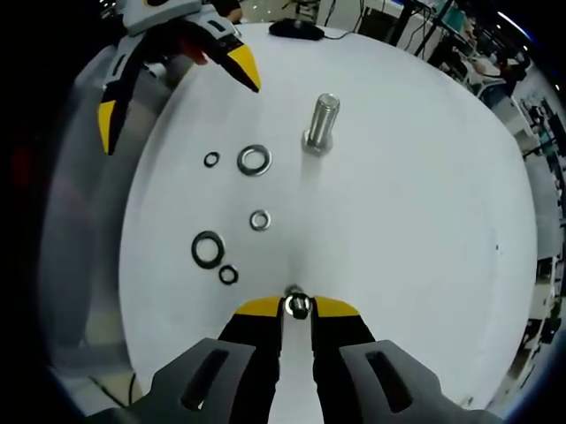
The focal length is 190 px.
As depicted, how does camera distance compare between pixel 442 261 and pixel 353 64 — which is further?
pixel 353 64

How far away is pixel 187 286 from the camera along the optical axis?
154 mm

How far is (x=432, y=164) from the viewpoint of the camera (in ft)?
0.633

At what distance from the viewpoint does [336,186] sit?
179mm

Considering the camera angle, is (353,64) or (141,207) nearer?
(141,207)

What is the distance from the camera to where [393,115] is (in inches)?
8.06

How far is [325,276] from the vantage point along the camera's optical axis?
0.530ft

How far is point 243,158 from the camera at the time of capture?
7.06 inches

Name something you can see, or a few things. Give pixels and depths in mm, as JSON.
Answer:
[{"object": "small bolt", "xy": [298, 306], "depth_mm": 118}]

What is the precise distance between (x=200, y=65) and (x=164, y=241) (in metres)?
0.289

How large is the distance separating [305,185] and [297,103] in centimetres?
10.9

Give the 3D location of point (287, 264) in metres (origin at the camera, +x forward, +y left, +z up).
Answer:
(0.162, 0.002, -0.043)

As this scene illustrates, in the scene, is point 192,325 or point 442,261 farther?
point 442,261

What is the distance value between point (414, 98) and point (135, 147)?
437 mm

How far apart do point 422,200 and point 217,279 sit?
23.7 centimetres

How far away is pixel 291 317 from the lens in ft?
0.500

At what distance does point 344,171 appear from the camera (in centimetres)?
18.2

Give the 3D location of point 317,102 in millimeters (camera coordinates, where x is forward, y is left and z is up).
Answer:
(126, -22, 89)
